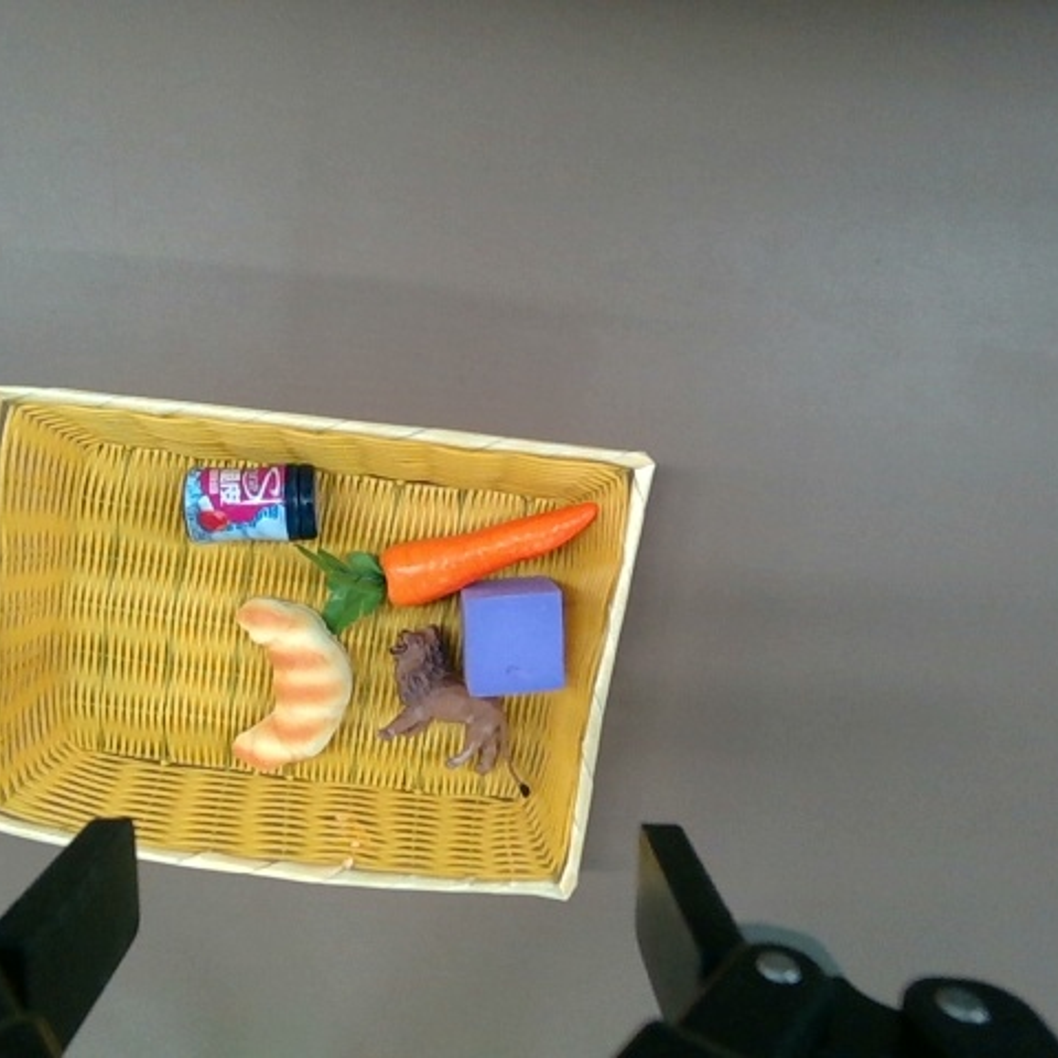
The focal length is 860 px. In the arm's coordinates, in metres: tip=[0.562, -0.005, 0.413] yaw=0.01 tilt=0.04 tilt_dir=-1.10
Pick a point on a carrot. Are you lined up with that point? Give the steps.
Carrot: pixel (419, 571)
Going straight down, the gripper lands at: (419, 529)
Offset right in the image ≈ 0.000 m
Offset up in the image ≈ -0.022 m
Image right, in the arm's axes = (cos(yaw), sin(yaw)) = (cos(0.01), sin(0.01)) = (1.000, 0.010)
Image up, in the arm's axes = (-sin(yaw), cos(yaw)) = (-0.010, 1.000)
Move = offset right · image right + offset up · image up = 0.000 · (1.000, 0.010) + (-0.022) · (-0.010, 1.000) = (0.000, -0.022) m
Target = tip + move = (0.562, -0.005) + (0.000, -0.022) = (0.562, -0.027) m
Length of the move = √(0.000² + (-0.022)²) = 0.022 m
Lined up (within 0.02 m)? 0.022 ≥ 0.02, so no
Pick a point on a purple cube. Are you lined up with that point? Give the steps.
Purple cube: pixel (514, 618)
Going straight down, the gripper lands at: (419, 529)
Offset right in the image ≈ 0.058 m
Offset up in the image ≈ -0.048 m
Image right, in the arm's axes = (cos(yaw), sin(yaw)) = (cos(0.01), sin(0.01)) = (1.000, 0.010)
Image up, in the arm's axes = (-sin(yaw), cos(yaw)) = (-0.010, 1.000)
Move = offset right · image right + offset up · image up = 0.058 · (1.000, 0.010) + (-0.048) · (-0.010, 1.000) = (0.058, -0.047) m
Target = tip + move = (0.562, -0.005) + (0.058, -0.047) = (0.620, -0.052) m
Length of the move = √(0.058² + (-0.047)²) = 0.075 m
Lined up (within 0.02 m)? 0.075 ≥ 0.02, so no
